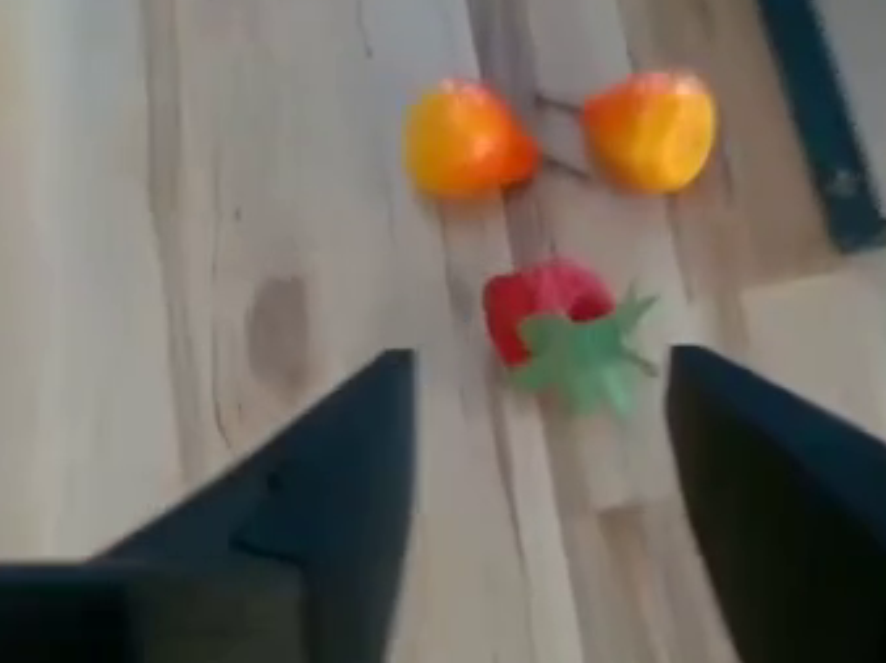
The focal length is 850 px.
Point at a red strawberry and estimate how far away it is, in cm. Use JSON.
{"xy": [559, 326], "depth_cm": 19.5}
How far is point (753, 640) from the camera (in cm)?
8.2
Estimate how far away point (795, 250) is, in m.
0.23
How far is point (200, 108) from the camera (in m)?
0.25
